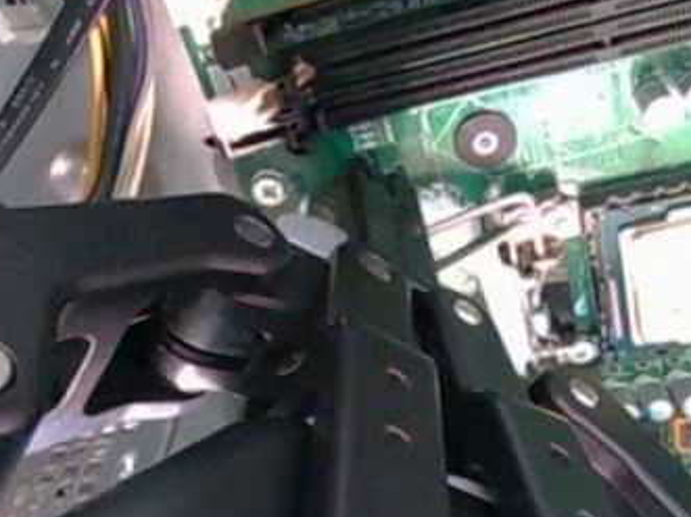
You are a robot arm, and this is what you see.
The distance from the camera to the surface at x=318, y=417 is 8.7 centimetres.
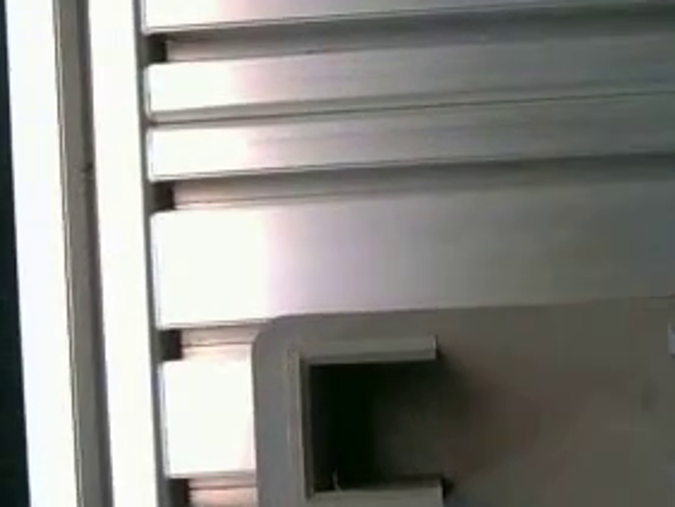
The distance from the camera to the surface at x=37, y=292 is 26.0 centimetres.
